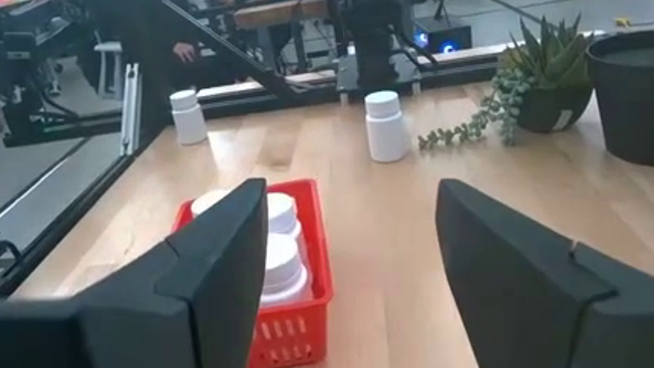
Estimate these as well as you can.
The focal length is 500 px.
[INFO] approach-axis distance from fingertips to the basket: 14.0 centimetres
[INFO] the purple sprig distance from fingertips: Not visible
